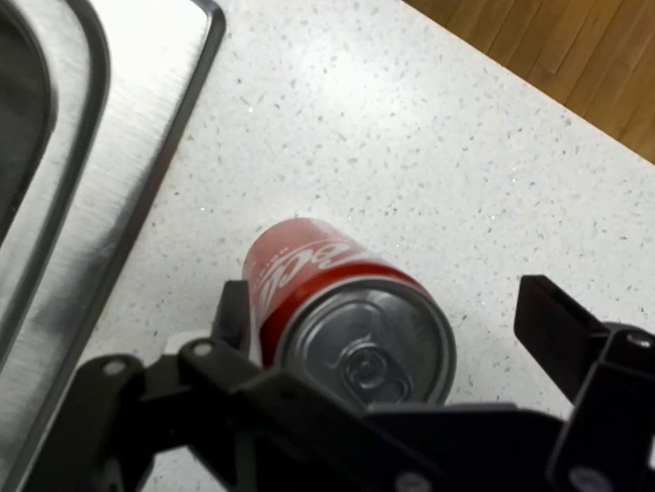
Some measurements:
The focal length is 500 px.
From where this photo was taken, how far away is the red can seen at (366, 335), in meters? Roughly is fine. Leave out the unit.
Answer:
0.14
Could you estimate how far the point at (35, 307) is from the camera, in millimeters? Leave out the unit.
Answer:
212
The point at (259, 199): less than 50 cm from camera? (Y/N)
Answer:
Y
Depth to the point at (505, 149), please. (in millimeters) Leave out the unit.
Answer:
251
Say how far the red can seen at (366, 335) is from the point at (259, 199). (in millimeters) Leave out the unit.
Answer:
108
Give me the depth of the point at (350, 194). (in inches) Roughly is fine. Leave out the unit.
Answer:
9
